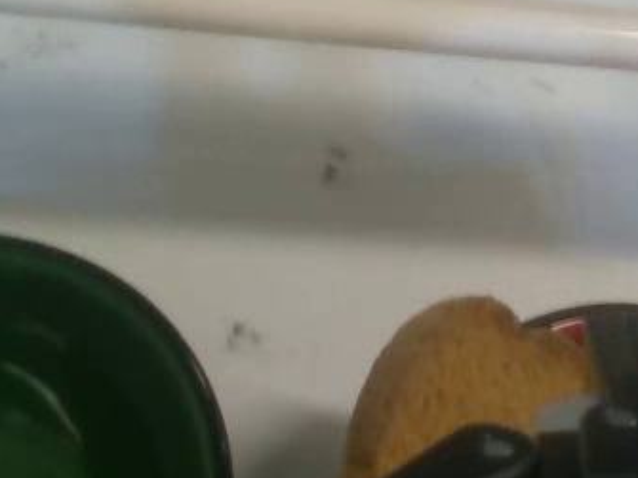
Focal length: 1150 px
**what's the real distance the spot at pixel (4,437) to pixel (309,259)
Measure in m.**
The distance of the spot at pixel (4,437) from pixel (309,259) is about 0.113 m.

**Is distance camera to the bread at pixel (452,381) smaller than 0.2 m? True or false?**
False

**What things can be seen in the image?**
Green dish, brown bread-like item, dark-rimmed object with some red, black gripper, pale surface

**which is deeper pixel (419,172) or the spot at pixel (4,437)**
Out of pixel (419,172) and the spot at pixel (4,437), the one further from the camera is pixel (419,172).

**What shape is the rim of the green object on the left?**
Round and curved

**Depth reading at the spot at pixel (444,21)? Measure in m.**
The distance from the camera to the spot at pixel (444,21) comes out to 0.307 m.

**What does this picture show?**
A close view of a pale, marked surface with a dark green round dish, a brown bread-like item, and part of a black gripper near the bottom.

